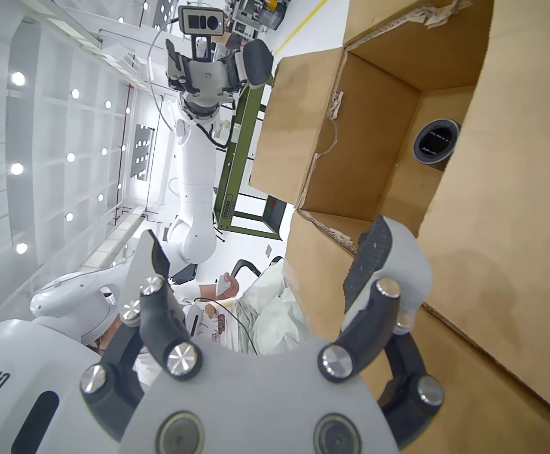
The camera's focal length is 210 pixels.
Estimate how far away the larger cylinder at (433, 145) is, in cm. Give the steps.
True size ~ 5.2 cm
Edge pixels: (426, 164), (444, 118)
Size in pixels = sqrt((444 - 426)**2 + (164 - 118)**2) = 49 px
Distance = focal length * true size / size in pixels = 210 * 5.2 / 49 = 22.3 cm
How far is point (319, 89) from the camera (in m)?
0.28
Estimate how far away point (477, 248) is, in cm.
11.0
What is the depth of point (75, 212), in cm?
501.4
